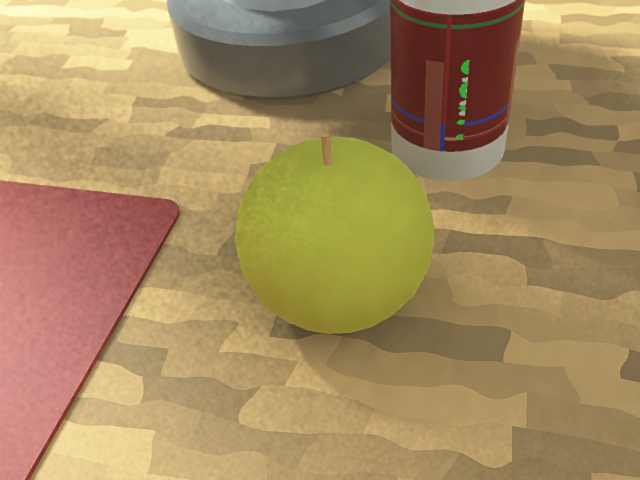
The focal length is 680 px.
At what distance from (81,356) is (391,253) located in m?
0.112

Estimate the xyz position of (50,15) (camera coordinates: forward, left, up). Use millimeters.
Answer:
(422, 167, 139)

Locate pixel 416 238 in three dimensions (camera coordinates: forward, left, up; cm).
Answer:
(20.0, -2.8, 0.0)

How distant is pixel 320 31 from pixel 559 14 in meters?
0.147

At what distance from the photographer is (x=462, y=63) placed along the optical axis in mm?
242

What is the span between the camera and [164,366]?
226 millimetres

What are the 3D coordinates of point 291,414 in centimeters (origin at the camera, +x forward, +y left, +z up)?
(20.9, 0.9, -5.3)

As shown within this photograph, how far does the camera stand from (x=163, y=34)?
0.392 metres

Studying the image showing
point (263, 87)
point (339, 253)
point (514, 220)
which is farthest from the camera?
point (263, 87)

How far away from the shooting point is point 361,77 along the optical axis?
0.334 meters

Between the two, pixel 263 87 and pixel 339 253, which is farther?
pixel 263 87

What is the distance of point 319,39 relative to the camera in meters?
0.310

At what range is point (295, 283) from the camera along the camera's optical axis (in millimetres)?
195

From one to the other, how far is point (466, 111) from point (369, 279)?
0.315 ft

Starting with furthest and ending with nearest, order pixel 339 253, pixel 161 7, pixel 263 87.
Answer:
pixel 161 7 → pixel 263 87 → pixel 339 253

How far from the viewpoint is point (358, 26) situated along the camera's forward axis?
315mm

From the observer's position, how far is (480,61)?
242mm

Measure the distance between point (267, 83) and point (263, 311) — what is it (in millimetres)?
131

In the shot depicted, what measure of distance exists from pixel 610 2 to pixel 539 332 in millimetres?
239

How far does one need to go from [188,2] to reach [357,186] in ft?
0.634

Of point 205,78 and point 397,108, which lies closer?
point 397,108

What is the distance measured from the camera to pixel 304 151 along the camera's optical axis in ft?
0.680
